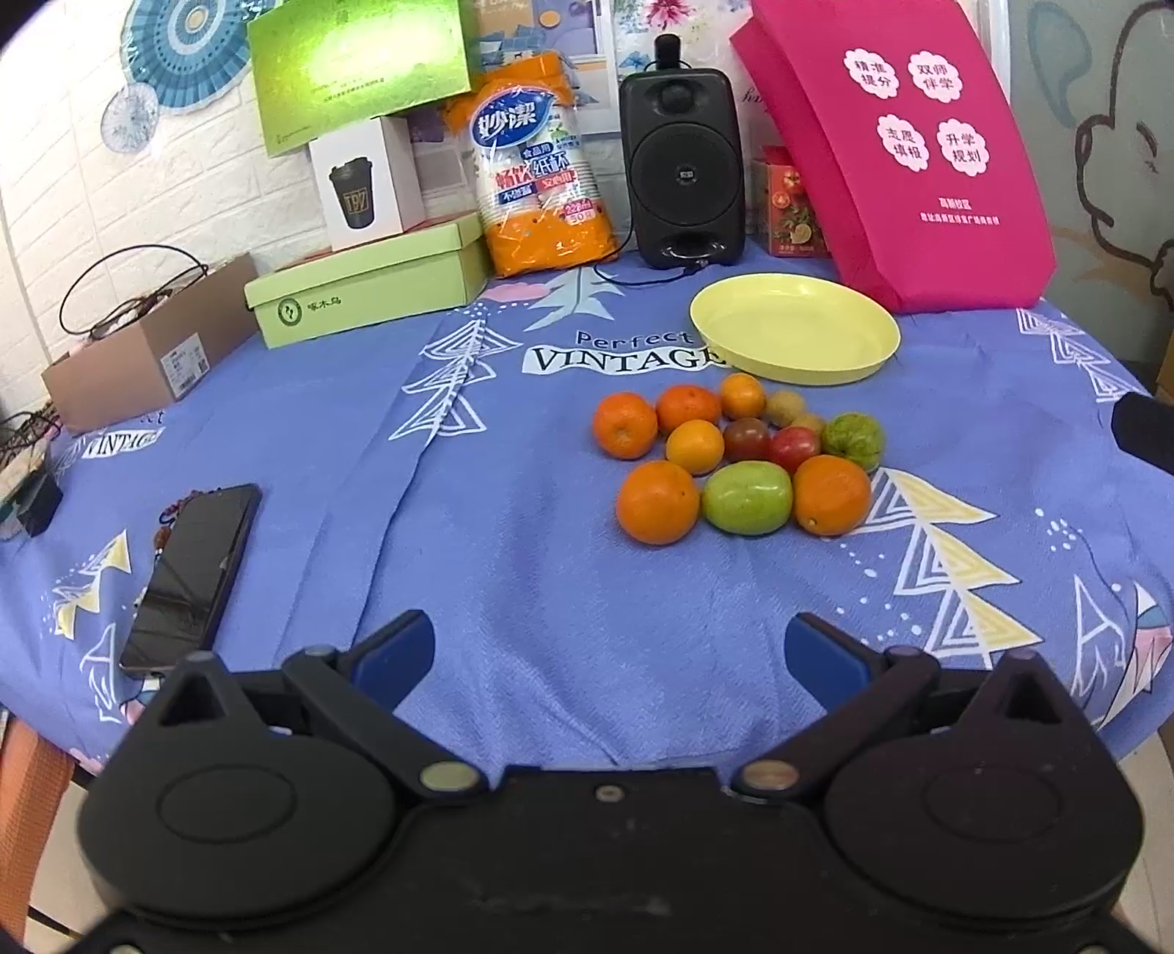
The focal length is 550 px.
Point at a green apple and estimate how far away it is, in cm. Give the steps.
Position in the image: (748, 497)
Opposite edges: (701, 498), (792, 498)
Span in pixels = 792 - 701 = 91 px
Physical span ~ 4.6 cm
Depth = focal length * physical span / span in pixels = 550 * 4.6 / 91 = 27.8 cm
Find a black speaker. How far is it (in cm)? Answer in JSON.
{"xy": [682, 158], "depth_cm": 50.0}
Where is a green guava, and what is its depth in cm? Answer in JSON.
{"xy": [852, 439], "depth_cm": 28.7}
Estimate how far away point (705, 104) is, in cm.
46.5
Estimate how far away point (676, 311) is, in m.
0.498
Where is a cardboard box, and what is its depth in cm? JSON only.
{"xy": [147, 346], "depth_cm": 45.6}
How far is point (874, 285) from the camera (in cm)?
44.9
